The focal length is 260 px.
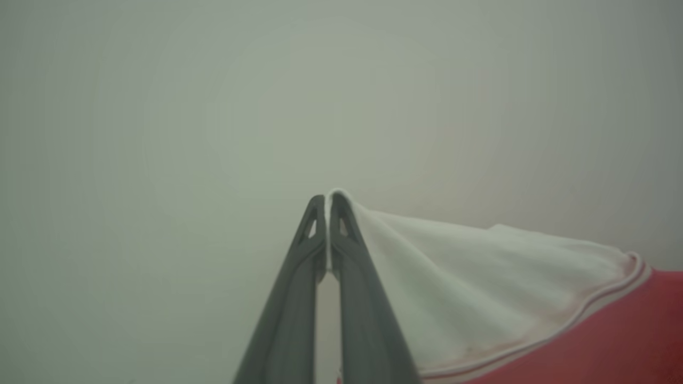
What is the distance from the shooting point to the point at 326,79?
0.383m

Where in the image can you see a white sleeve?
(480, 277)

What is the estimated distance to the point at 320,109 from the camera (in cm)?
38.9

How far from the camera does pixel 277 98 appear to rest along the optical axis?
0.369 metres
